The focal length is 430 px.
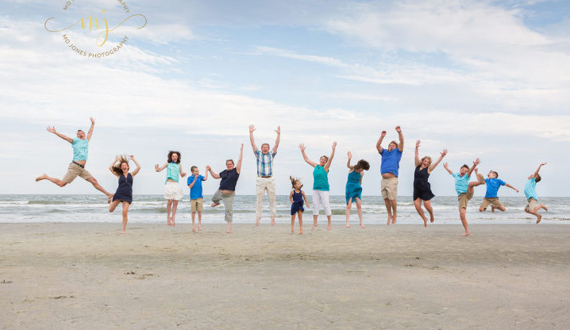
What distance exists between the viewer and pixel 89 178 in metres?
11.7

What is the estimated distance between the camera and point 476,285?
4919mm

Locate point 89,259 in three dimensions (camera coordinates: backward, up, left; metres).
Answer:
(-6.56, -1.44, 3.00)

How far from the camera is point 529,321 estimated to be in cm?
363

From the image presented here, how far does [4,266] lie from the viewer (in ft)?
19.4

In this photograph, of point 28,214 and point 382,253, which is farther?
point 28,214

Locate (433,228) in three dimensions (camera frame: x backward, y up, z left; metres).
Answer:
(-12.28, -1.82, -4.22)

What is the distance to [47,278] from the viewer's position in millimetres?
5126

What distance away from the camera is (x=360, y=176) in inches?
459

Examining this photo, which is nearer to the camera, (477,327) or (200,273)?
(477,327)

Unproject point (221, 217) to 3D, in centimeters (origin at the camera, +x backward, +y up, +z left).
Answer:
(-1921, -237, 283)

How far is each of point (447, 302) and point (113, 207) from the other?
8426 millimetres

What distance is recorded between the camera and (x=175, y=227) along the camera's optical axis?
1231 cm

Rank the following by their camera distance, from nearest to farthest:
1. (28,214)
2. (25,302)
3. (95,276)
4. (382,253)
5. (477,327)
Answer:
1. (477,327)
2. (25,302)
3. (95,276)
4. (382,253)
5. (28,214)

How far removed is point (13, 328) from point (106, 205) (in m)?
34.3

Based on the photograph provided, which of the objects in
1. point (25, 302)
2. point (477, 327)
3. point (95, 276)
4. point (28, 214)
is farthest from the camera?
point (28, 214)

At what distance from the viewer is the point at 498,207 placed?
15.0m

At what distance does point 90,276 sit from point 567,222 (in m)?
19.0

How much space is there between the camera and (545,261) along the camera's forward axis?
266 inches

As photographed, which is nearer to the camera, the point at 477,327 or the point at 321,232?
the point at 477,327

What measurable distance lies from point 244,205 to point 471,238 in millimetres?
26550

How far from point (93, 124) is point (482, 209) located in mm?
13184

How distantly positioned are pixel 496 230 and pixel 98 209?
23753mm
